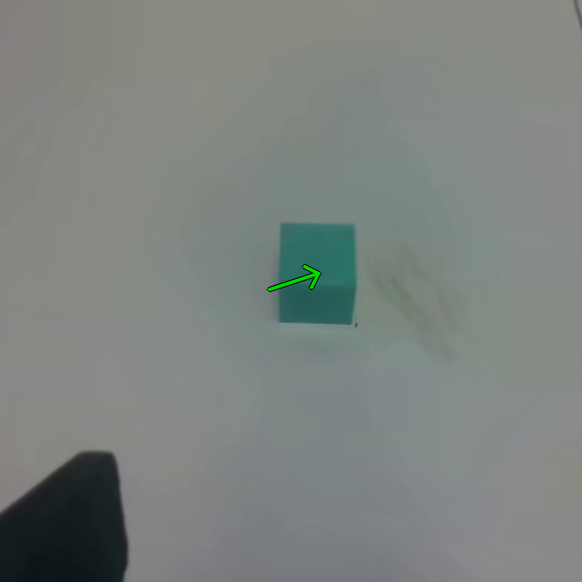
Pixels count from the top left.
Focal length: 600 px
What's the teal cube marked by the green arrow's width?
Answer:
35 millimetres
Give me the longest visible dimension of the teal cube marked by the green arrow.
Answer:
53 millimetres
